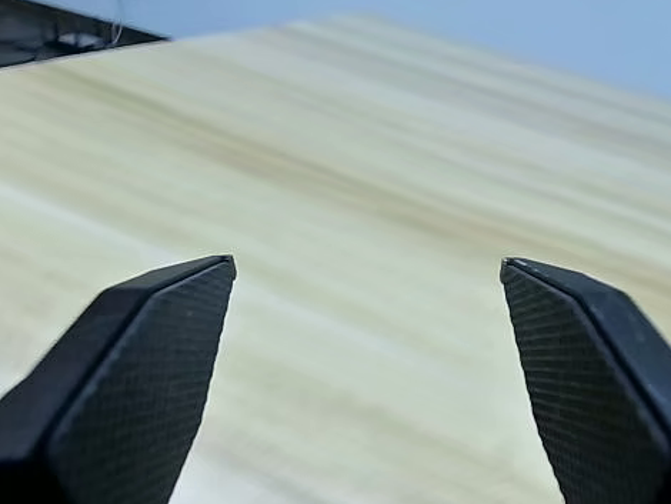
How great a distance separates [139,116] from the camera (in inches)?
11.29

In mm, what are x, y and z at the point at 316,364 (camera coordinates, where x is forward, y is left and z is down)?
(150, 6, 39)

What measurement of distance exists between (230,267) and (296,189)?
0.146 metres

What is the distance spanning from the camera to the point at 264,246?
200mm

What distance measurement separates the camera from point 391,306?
177 millimetres

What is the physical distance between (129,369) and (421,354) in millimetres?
114

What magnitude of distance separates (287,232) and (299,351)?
73 mm

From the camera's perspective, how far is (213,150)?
0.875 feet

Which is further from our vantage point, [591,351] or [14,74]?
[14,74]

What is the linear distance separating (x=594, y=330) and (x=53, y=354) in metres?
0.076

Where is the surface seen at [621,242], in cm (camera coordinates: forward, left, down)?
(24.4, -17.2, -0.6)

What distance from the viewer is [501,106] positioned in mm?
437

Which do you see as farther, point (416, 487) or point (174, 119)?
point (174, 119)

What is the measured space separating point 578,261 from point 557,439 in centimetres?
18.1

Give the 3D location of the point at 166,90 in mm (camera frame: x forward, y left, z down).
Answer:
(325, 121, -116)

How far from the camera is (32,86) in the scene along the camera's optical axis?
0.297m

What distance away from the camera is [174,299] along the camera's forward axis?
0.253ft

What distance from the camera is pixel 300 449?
12.6cm

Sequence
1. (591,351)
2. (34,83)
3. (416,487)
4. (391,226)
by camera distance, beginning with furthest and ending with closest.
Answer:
(34,83), (391,226), (416,487), (591,351)

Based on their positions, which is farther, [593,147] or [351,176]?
[593,147]

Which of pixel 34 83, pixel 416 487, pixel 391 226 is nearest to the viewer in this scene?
pixel 416 487

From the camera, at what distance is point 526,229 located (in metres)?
0.243

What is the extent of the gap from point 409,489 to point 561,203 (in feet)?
0.738
